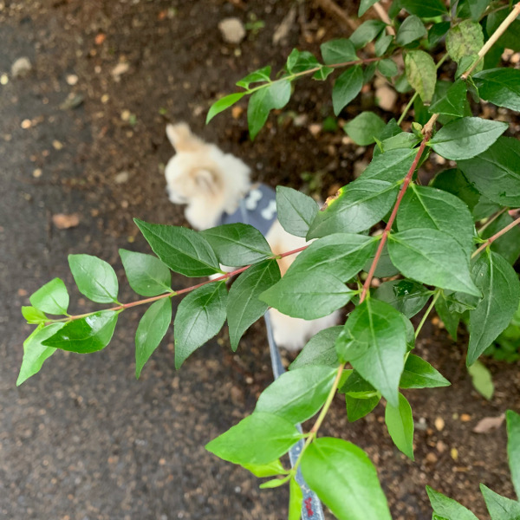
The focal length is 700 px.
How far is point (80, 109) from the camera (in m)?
1.195
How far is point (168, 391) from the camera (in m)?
1.035
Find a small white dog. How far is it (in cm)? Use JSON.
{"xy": [222, 204], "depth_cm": 104.6}
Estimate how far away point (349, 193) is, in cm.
40.2
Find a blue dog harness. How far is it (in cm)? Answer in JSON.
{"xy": [256, 209], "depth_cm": 105.8}
